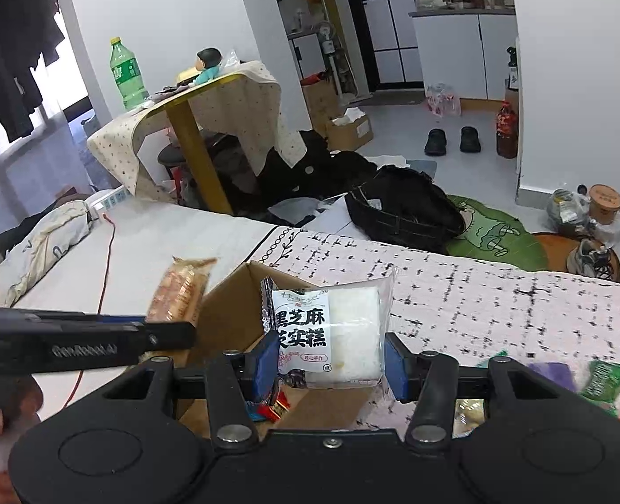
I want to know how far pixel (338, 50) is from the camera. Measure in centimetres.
263.3
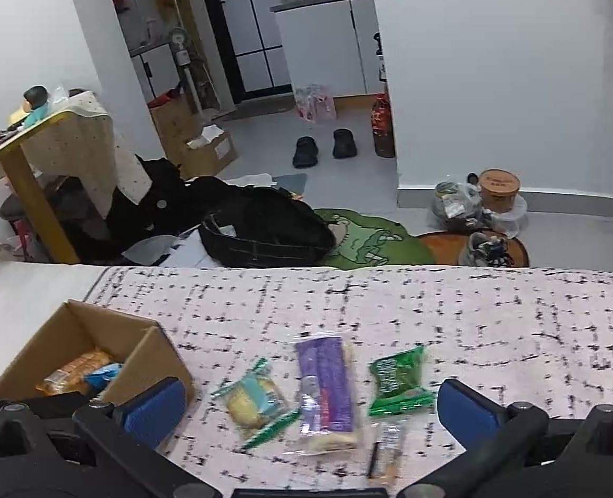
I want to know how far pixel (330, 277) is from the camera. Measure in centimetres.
44.6
